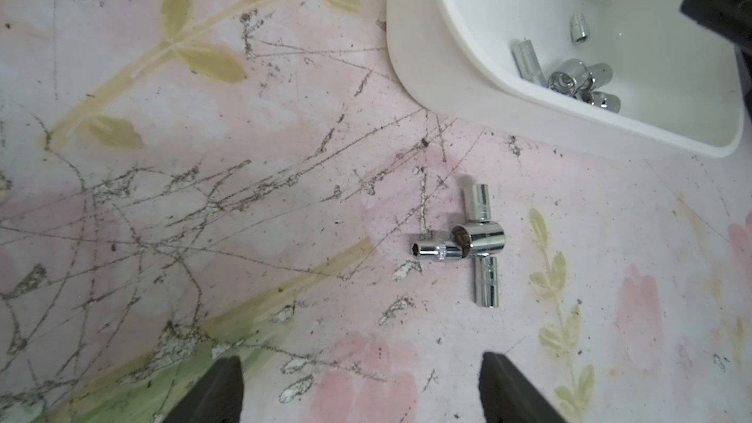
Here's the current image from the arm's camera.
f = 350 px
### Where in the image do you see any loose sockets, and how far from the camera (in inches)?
(480,243), 7.4 inches

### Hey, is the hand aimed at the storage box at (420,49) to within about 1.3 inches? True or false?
False.

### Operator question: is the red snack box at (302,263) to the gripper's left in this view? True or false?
I'd need a view that shows the red snack box, and this one doesn't.

